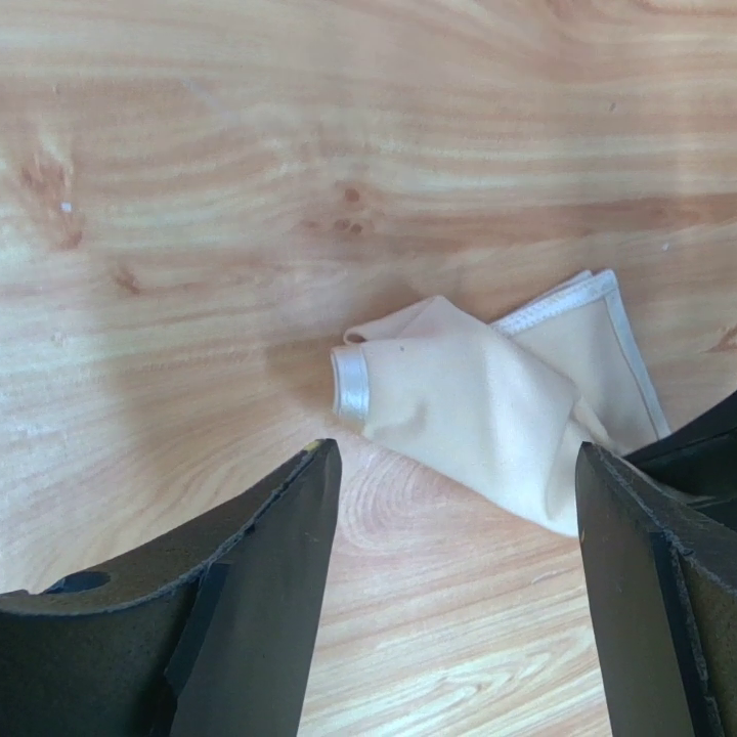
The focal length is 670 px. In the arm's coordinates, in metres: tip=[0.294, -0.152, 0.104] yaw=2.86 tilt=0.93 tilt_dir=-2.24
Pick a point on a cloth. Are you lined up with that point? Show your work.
Cloth: at (485, 397)
Going straight down, the gripper lands at: (362, 426)
Offset right in the image: about 0.042 m
Offset up in the image: about 0.008 m
Image right, in the arm's axes = (cos(yaw), sin(yaw)) = (cos(2.86), sin(2.86)) = (-0.961, 0.278)
Image up, in the arm's axes = (-sin(yaw), cos(yaw)) = (-0.278, -0.961)
Move = offset right * image right + offset up * image up = 0.042 * (-0.961, 0.278) + 0.008 * (-0.278, -0.961) = (-0.043, 0.004) m
Target = tip + move = (0.294, -0.152) + (-0.043, 0.004) = (0.251, -0.148) m
Length of the move = sqrt((-0.043)^2 + 0.004^2) = 0.043 m
Lined up (within 0.02 m)? 0.043 >= 0.02, so no
